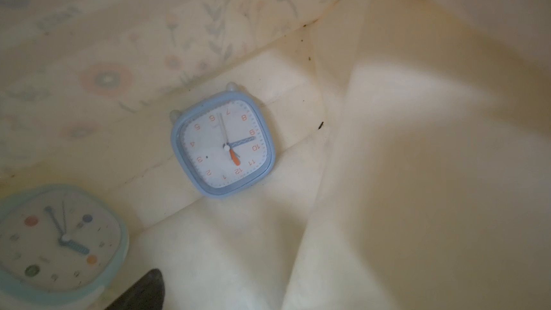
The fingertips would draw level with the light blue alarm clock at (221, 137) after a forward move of 19.0 cm.
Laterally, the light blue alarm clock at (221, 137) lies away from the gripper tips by 6.1 cm left.
